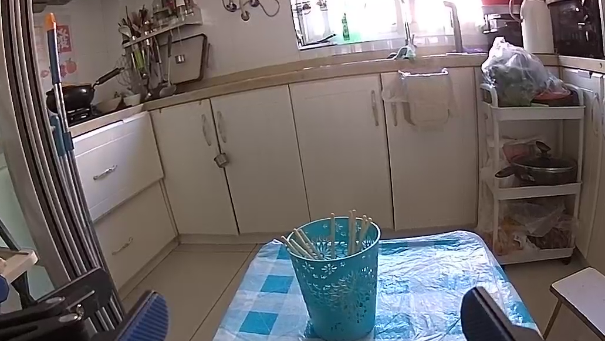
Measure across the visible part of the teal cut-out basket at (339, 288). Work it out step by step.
Physical size ≈ 18.8 cm
Edges: (328, 340), (336, 217)
Size in pixels = √((336 − 328)² + (340 − 217)²) = 123 px
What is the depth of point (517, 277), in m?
1.138
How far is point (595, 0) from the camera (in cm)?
90.5
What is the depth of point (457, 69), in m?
1.228
